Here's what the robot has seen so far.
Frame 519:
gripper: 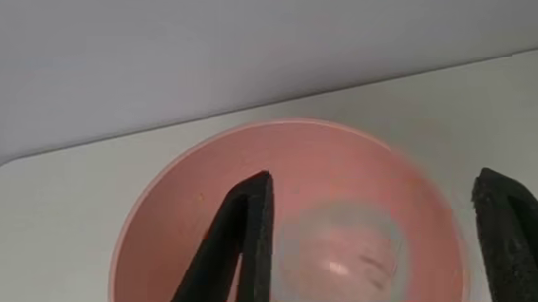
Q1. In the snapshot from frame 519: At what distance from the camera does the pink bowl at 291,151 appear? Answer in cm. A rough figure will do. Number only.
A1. 30

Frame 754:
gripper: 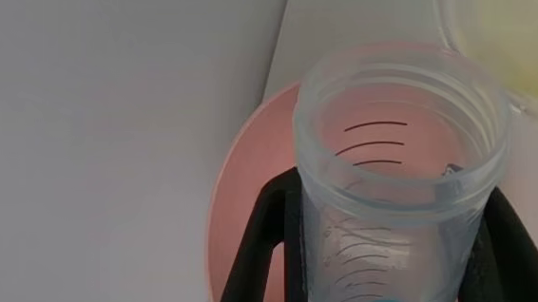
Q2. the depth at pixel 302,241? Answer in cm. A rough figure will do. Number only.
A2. 11

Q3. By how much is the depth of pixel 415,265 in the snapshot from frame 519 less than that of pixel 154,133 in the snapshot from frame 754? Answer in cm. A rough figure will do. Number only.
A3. 7

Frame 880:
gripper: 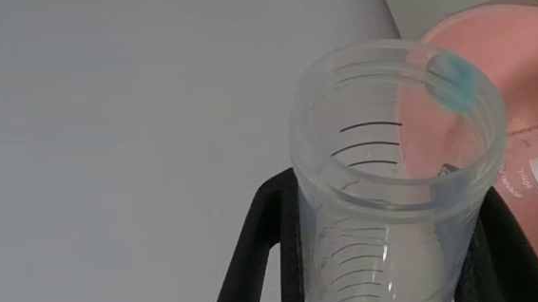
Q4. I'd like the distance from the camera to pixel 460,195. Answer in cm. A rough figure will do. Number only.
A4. 10

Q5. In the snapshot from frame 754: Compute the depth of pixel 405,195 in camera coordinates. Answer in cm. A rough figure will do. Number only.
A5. 9

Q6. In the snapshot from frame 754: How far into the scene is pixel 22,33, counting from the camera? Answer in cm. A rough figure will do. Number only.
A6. 29

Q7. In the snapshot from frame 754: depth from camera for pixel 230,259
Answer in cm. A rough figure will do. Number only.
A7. 30

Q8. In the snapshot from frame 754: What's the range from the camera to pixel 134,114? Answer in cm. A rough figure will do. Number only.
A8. 34

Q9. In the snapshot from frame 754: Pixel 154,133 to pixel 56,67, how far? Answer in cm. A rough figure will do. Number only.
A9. 6

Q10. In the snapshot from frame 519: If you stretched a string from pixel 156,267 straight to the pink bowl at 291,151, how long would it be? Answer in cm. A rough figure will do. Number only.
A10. 8

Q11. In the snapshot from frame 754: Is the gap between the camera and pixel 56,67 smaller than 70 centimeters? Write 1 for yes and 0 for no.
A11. 1

